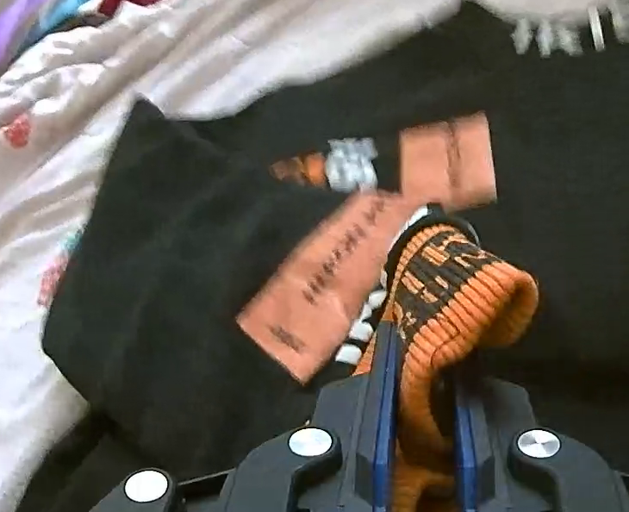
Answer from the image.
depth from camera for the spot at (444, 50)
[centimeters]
26.3
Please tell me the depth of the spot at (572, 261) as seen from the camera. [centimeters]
16.2
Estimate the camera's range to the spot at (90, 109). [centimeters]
49.5
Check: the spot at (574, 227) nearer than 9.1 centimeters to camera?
Nope
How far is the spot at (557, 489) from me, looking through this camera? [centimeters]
6.6
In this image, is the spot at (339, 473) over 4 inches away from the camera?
Nope
